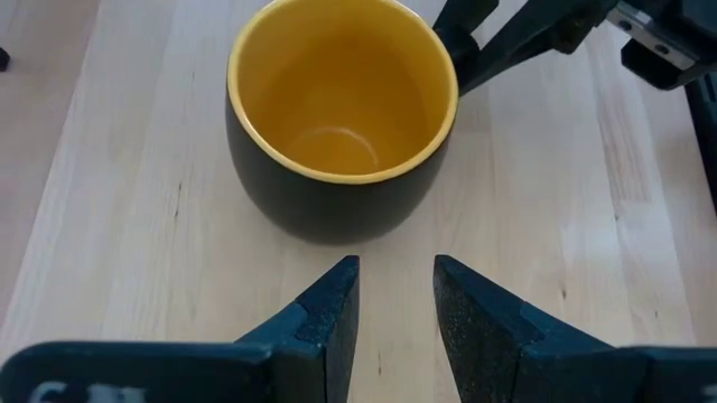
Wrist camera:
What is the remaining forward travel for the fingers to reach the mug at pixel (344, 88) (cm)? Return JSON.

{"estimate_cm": 11}

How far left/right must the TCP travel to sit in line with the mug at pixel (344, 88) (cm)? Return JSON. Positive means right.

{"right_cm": -2}

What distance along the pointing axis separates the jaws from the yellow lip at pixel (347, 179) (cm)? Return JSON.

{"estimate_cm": 2}

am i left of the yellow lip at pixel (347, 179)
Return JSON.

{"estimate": false}

